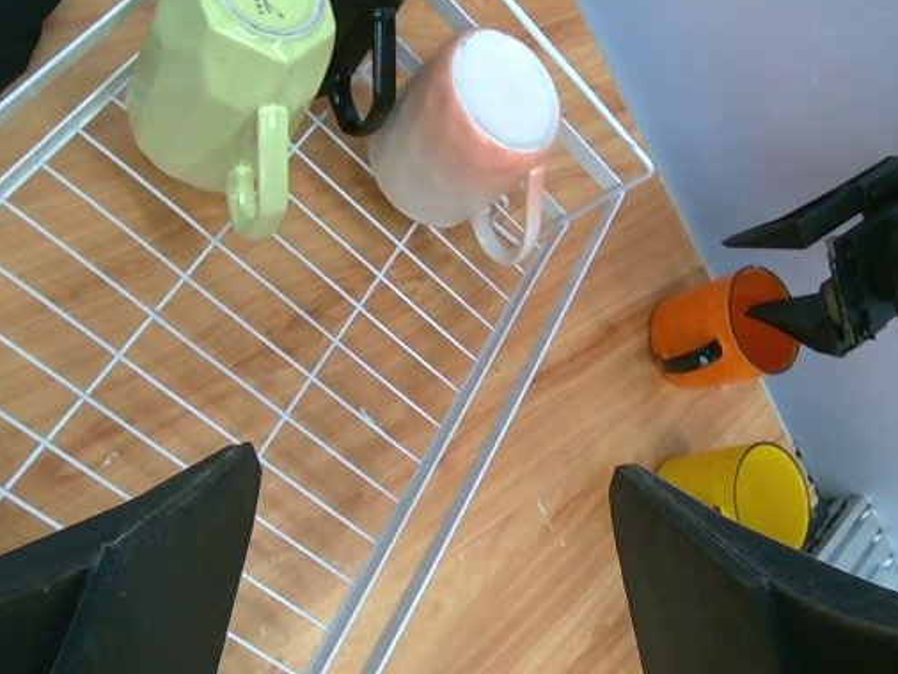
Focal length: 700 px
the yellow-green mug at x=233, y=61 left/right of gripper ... Left
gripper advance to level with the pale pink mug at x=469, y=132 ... 9.8in
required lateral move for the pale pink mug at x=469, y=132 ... Right
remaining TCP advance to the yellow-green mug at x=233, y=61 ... 7.8in
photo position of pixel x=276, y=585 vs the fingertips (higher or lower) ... Lower
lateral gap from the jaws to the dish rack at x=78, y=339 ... Left: 7.6in
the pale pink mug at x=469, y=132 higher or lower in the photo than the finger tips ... Higher
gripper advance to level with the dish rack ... 6.6in
